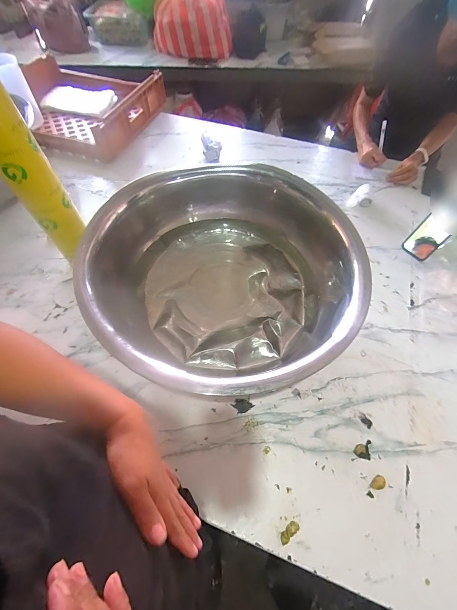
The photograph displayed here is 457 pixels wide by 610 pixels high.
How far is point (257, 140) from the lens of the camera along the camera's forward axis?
1099 millimetres

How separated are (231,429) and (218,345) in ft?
0.540

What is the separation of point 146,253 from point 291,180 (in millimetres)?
407

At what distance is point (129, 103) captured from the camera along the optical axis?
1041mm

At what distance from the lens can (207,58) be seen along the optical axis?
1.677 meters

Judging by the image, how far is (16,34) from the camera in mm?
1709

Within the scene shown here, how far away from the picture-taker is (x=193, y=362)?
0.549 metres

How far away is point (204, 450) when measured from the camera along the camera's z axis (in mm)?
490

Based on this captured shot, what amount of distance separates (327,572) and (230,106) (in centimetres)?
275.4

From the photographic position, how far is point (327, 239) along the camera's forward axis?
63.0cm

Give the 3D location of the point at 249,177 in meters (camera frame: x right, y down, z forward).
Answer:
(0.052, -0.323, 0.659)

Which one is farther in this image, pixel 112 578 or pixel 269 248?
pixel 269 248

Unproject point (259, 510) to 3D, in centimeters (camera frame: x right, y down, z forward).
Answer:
(5.3, 34.3, 44.9)

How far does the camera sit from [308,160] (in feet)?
3.317

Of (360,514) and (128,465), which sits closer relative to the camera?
(128,465)

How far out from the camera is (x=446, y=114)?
92.1 cm

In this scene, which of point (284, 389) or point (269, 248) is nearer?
point (284, 389)

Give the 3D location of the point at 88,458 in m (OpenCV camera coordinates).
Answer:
(-0.129, 0.142, 0.246)

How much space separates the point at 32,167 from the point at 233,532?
2.334 feet

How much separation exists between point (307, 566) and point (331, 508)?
0.292 feet

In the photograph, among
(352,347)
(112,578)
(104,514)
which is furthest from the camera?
(352,347)

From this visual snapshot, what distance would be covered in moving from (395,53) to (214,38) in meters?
1.212

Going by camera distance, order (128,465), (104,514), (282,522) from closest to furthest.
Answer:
(104,514) < (128,465) < (282,522)
